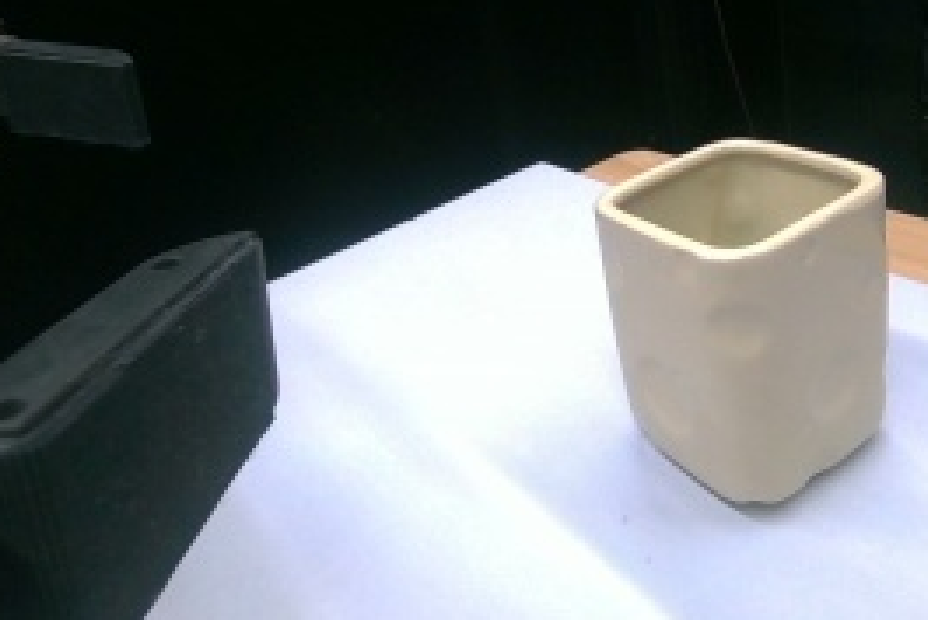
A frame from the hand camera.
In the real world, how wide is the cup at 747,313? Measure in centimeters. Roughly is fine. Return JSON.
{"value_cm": 10}
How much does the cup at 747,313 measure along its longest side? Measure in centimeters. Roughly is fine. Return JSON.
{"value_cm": 14}
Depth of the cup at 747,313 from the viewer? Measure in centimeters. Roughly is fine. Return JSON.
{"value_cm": 23}
